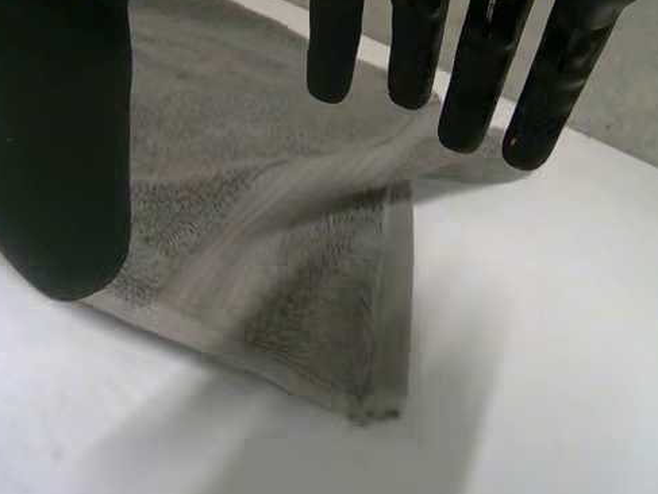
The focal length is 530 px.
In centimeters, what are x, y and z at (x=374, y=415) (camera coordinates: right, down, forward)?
(2.5, 9.0, 28.6)

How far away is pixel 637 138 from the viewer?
0.584 m

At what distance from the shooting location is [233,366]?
0.286 metres

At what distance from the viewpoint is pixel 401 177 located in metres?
0.432

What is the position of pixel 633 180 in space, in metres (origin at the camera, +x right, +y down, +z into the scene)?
(0.313, -0.069, 0.545)

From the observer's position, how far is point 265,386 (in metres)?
0.283

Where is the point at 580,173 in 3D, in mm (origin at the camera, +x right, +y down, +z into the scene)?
(248, -73, 523)

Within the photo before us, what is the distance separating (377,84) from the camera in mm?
539

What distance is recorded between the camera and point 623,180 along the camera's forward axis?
1.765 feet

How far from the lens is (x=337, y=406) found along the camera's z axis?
0.929 feet

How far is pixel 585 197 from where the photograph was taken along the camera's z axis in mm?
489

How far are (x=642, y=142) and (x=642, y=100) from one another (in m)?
0.046

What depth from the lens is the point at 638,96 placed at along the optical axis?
56.8 centimetres

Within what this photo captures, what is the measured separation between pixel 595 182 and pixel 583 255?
0.428 ft

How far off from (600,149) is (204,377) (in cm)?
50.9
